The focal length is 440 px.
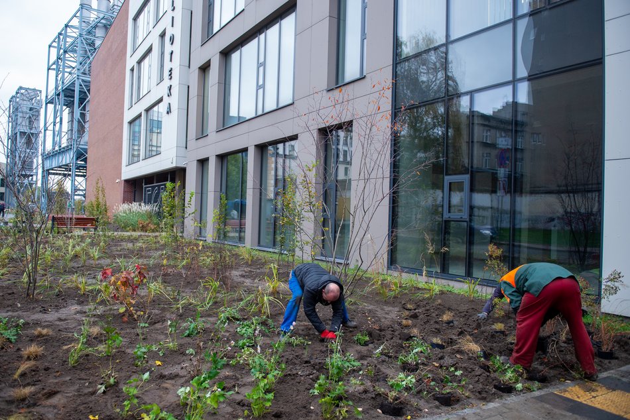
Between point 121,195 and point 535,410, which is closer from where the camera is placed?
point 535,410

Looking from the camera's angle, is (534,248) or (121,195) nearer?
(534,248)

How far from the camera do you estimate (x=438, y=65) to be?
28.6 ft

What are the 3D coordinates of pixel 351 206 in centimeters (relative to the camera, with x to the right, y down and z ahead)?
(83, -8, 1009)

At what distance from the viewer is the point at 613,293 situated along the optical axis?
5.39 meters

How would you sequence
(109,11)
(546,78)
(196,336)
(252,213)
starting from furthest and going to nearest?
(109,11) → (252,213) → (546,78) → (196,336)

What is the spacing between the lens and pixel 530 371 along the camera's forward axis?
4223mm

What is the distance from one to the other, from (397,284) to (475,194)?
7.27ft

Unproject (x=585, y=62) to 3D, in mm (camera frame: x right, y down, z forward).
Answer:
(4048, -2210, 6555)

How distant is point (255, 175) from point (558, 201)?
9.31 metres

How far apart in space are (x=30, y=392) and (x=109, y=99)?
34.4m

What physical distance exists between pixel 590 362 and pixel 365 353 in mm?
2108

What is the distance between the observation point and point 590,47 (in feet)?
21.4

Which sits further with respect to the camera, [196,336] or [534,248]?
[534,248]

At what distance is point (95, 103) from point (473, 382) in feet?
134

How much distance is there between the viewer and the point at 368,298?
23.3 feet

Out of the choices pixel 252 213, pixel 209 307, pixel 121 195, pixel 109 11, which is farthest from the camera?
pixel 109 11

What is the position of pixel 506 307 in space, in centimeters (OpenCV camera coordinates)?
(272, 138, 621)

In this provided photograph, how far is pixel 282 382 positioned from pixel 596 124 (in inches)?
231

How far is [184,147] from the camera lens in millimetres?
20703

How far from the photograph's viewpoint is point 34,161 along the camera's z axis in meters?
6.94

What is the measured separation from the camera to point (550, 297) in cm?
396

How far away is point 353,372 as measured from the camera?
405 cm
